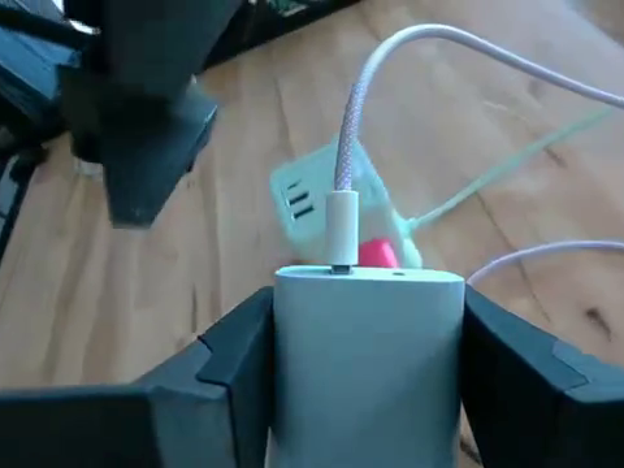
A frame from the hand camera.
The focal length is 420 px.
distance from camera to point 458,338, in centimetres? 8.5 centimetres.
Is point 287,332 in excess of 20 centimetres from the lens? No.
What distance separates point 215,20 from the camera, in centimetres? 11.2 centimetres.
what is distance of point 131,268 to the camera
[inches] 15.9 inches.
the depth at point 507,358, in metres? 0.069 metres.
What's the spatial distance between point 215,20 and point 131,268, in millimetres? 338 millimetres.
